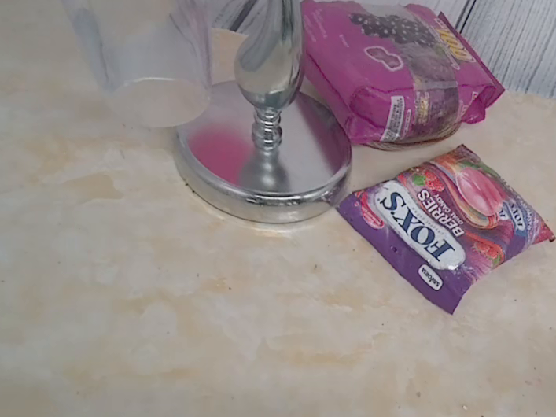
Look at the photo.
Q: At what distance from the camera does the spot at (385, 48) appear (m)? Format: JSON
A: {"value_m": 0.481}
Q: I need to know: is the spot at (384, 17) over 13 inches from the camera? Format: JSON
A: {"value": true}
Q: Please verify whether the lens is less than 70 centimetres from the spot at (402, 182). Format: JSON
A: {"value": true}
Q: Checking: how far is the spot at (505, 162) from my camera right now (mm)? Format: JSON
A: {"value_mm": 517}
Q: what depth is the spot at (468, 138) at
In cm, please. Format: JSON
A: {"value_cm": 53.3}
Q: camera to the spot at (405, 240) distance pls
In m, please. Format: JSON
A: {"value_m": 0.410}
